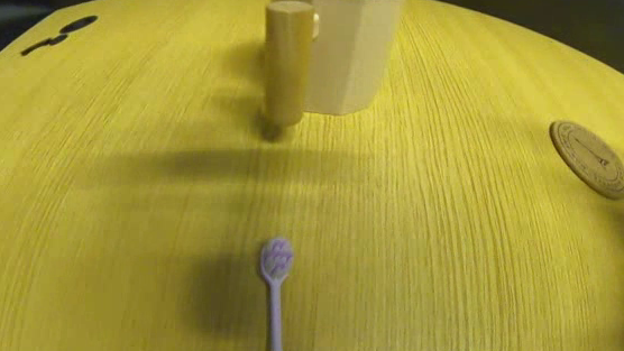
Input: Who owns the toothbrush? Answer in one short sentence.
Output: I can't tell from the photo who owns the toothbrush.
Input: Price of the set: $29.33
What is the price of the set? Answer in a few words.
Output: $29.33
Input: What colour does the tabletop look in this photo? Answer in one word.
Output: Yellow
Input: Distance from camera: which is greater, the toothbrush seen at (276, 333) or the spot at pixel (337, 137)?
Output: The spot at pixel (337, 137)
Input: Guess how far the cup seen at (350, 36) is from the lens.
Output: 18 centimetres
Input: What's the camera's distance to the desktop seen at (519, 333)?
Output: 15 centimetres
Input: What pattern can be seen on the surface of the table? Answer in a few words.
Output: Fine wood-grain lines
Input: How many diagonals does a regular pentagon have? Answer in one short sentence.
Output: A regular pentagon has five diagonals.
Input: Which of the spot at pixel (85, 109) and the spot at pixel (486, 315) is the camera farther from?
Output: The spot at pixel (85, 109)
